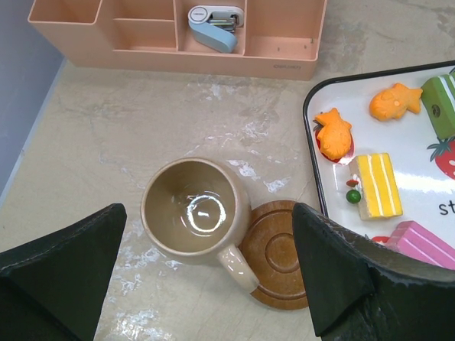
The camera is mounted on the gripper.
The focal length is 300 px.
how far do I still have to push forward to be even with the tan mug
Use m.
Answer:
0.102 metres
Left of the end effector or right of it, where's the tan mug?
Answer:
left
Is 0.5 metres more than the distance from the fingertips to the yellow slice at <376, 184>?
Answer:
yes
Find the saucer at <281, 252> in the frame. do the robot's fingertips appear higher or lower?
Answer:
higher
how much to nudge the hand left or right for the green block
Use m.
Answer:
right: 0.243 metres
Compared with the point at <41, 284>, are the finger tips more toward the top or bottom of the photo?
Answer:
top
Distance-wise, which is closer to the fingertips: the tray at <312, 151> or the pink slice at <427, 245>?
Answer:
the tray
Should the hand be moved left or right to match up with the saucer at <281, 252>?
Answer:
right
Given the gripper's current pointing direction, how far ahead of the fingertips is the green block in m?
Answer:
0.171 metres
